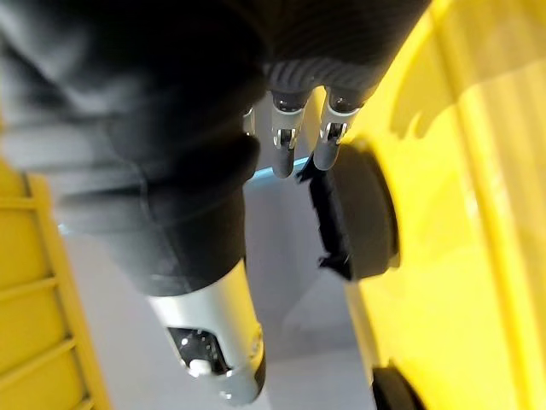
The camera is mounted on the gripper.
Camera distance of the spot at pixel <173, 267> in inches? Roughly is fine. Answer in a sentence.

The distance from the camera to the spot at pixel <173, 267> is 3 inches.

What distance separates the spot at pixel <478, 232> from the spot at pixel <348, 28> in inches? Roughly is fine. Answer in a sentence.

The direct distance between the spot at pixel <478, 232> and the spot at pixel <348, 28> works out to 6 inches.

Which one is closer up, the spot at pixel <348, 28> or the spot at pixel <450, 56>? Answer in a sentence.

Between the spot at pixel <450, 56> and the spot at pixel <348, 28>, the nearer to the camera turns out to be the spot at pixel <348, 28>.

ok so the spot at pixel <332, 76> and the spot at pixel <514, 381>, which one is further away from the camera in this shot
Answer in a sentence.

Comparing the spot at pixel <332, 76> with the spot at pixel <514, 381>, the object at greater depth is the spot at pixel <514, 381>.

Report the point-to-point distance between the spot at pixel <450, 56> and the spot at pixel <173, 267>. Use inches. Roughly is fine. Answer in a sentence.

The estimated distance from the spot at pixel <173, 267> to the spot at pixel <450, 56> is 8 inches.

